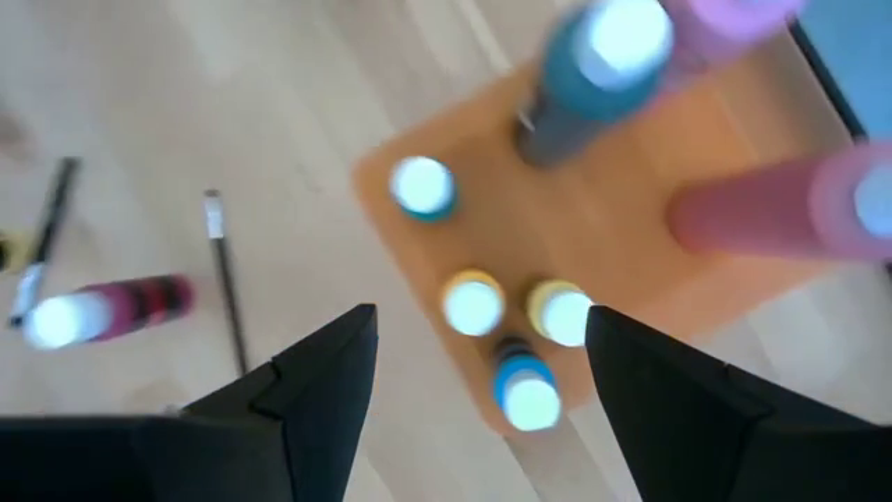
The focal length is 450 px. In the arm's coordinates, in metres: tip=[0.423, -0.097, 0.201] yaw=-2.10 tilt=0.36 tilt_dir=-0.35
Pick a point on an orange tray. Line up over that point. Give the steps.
Orange tray: pixel (562, 223)
Going straight down, the gripper lands at: (481, 284)
Offset right in the picture: about 0.058 m
Offset up in the picture: about 0.035 m
Picture right, in the arm's axes = (cos(yaw), sin(yaw)) = (cos(-2.10), sin(-2.10)) = (-0.505, -0.863)
Picture up, in the arm's axes = (-sin(yaw), cos(yaw)) = (0.863, -0.505)
Move = offset right * picture right + offset up * picture up = 0.058 * (-0.505, -0.863) + 0.035 * (0.863, -0.505) = (0.001, -0.068) m
Target = tip + move = (0.423, -0.097) + (0.001, -0.068) = (0.424, -0.165) m
Distance to move = sqrt(0.001^2 + (-0.068)^2) = 0.068 m
Lined up to begin with (within 0.02 m)? 0.068 >= 0.02, so no
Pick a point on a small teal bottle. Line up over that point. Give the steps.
Small teal bottle: pixel (608, 50)
Going straight down, the gripper lands at: (481, 284)
Offset right in the picture: about 0.043 m
Offset up in the picture: about 0.088 m
Picture right, in the arm's axes = (cos(yaw), sin(yaw)) = (cos(-2.10), sin(-2.10)) = (-0.505, -0.863)
Picture up, in the arm's axes = (-sin(yaw), cos(yaw)) = (0.863, -0.505)
Move = offset right * picture right + offset up * picture up = 0.043 * (-0.505, -0.863) + 0.088 * (0.863, -0.505) = (0.054, -0.082) m
Target = tip + move = (0.423, -0.097) + (0.054, -0.082) = (0.477, -0.179) m
Distance to move = sqrt(0.054^2 + (-0.082)^2) = 0.098 m
Lined up to begin with (within 0.02 m)? 0.098 >= 0.02, so no
